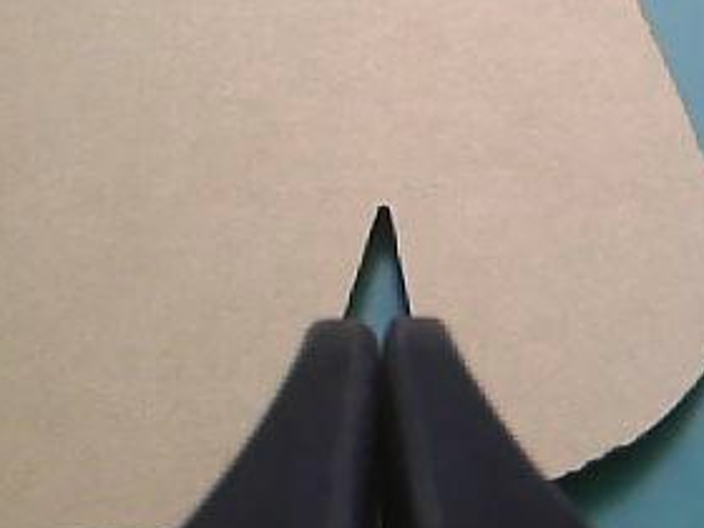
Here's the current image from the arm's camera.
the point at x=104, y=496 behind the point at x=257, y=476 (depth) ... 21.1 centimetres
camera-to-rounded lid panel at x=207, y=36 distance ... 41.6 centimetres
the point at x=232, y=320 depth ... 33.7 centimetres
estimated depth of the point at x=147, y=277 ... 34.6 centimetres
